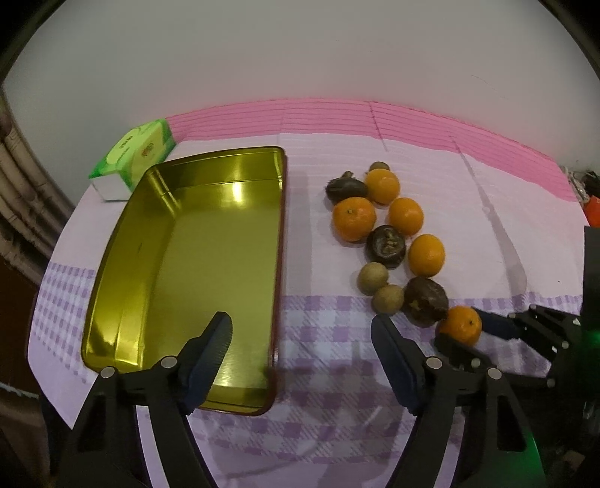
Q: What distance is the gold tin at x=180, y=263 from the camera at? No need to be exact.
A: I'd say 21 centimeters.
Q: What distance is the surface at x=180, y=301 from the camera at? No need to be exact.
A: I'd say 19 centimeters.
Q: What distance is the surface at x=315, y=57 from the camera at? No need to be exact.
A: I'd say 31 centimeters.
